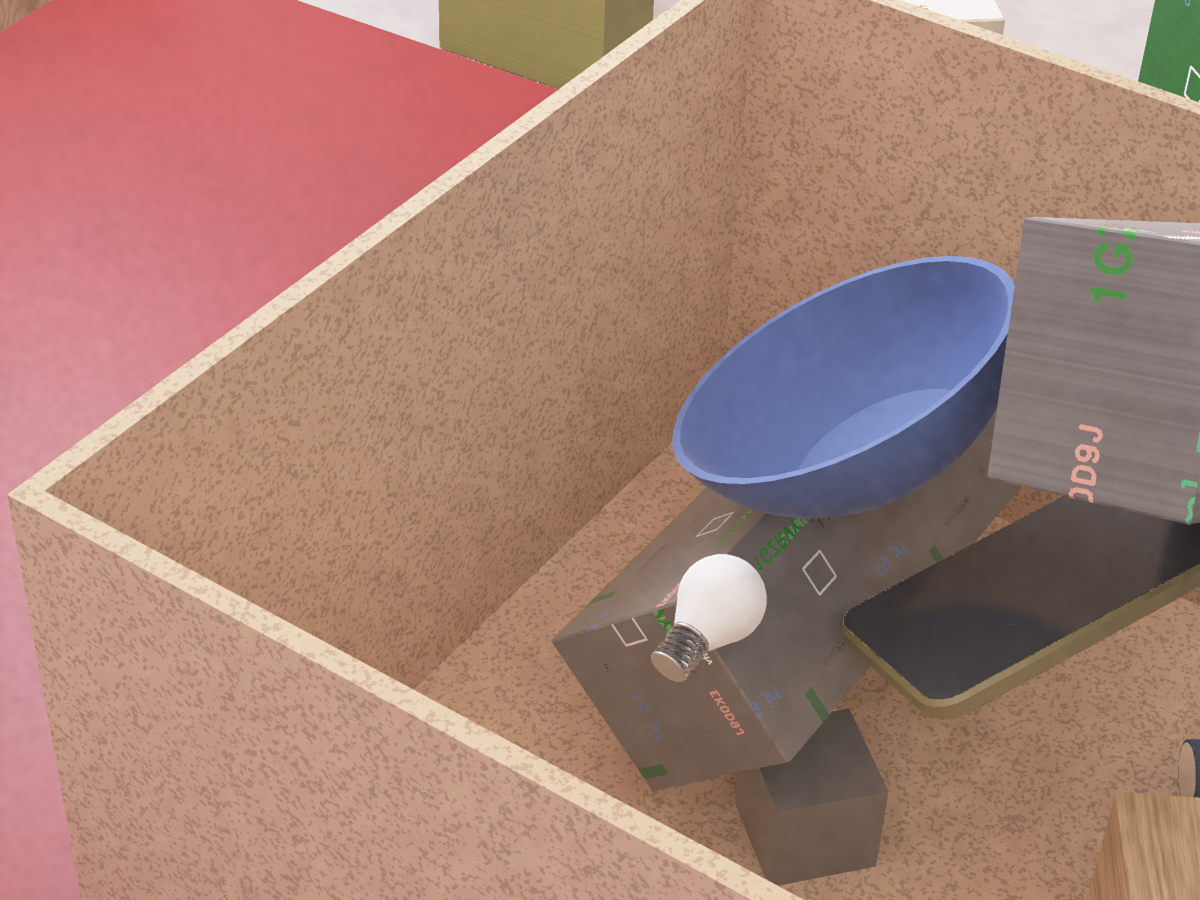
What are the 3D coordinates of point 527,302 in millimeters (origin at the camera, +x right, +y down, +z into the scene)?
(-27, -54, 842)

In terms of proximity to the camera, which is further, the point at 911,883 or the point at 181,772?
the point at 911,883

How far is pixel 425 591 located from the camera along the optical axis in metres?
0.864

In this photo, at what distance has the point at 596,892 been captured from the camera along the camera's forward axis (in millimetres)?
578

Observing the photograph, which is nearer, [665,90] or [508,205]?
[508,205]

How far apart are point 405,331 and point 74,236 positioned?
393 mm

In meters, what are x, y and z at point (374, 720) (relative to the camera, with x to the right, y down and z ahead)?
(-0.058, 0.070, 0.595)

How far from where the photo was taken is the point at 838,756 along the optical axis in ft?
2.669

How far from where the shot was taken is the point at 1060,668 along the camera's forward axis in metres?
0.907

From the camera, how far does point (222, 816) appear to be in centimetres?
67.1

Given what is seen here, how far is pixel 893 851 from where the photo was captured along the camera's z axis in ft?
2.735

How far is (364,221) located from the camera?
1132 mm

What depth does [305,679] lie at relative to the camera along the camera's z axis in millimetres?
604

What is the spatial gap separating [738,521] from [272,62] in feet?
1.807

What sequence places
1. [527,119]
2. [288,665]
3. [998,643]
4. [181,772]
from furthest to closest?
1. [527,119]
2. [998,643]
3. [181,772]
4. [288,665]

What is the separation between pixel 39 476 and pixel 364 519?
0.173 metres

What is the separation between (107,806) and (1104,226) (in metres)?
0.351

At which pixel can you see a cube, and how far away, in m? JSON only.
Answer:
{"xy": [816, 806], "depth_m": 0.796}
